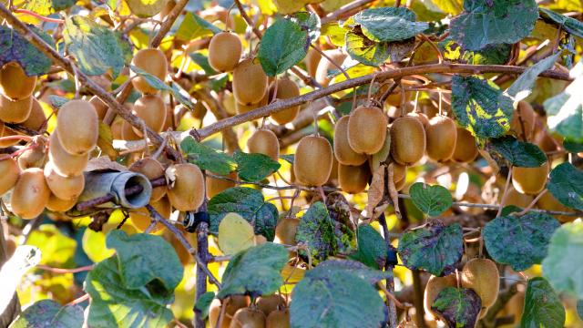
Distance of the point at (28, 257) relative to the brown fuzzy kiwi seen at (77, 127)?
0.22 meters
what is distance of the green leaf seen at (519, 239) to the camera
1.56 meters
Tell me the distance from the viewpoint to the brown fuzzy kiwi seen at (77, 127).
1.39 meters
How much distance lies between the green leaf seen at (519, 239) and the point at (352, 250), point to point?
0.22 meters
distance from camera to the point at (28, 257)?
1.52 meters
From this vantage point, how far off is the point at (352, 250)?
1.59 meters
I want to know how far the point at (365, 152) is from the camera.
1.67 meters
